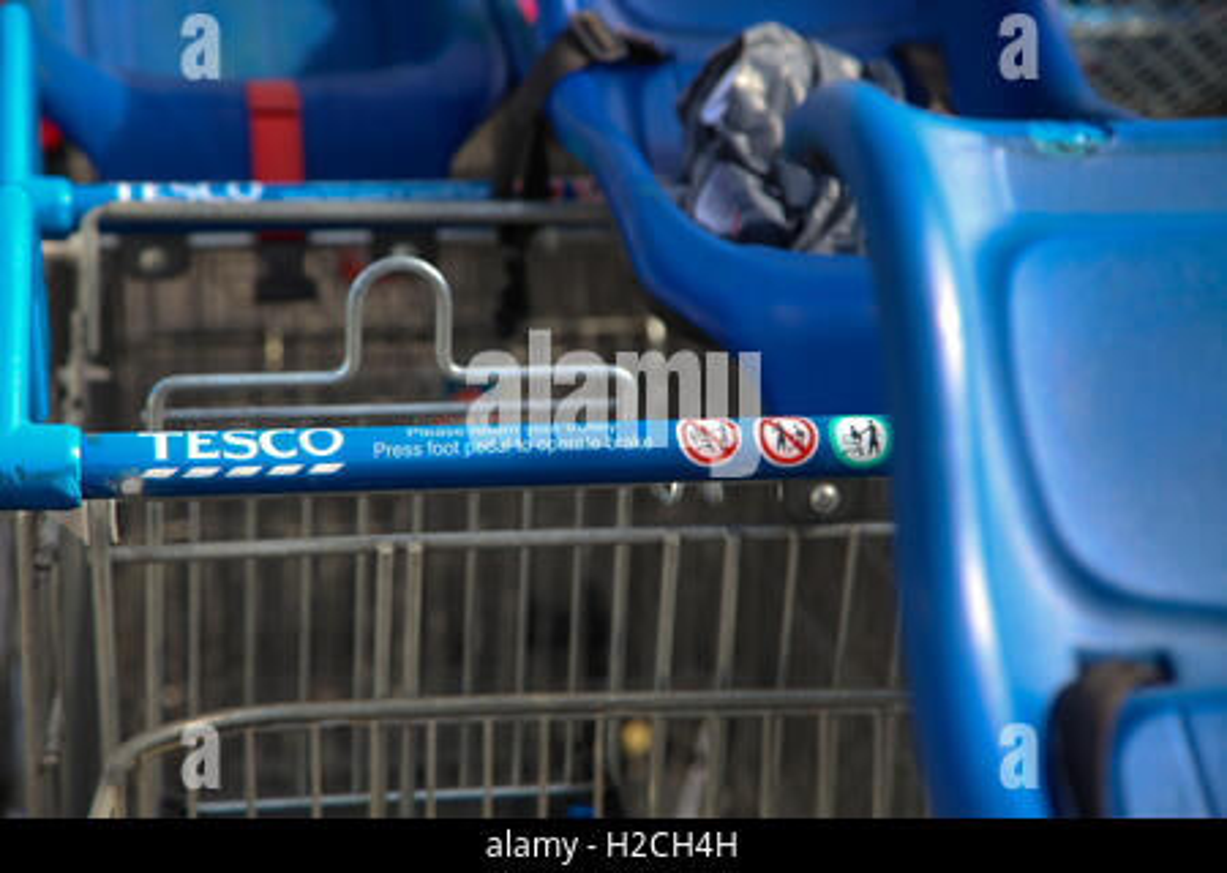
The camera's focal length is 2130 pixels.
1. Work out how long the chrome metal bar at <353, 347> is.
0.9 feet
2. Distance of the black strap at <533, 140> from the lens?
5.0 feet
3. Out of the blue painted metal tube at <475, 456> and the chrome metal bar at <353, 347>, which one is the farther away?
The chrome metal bar
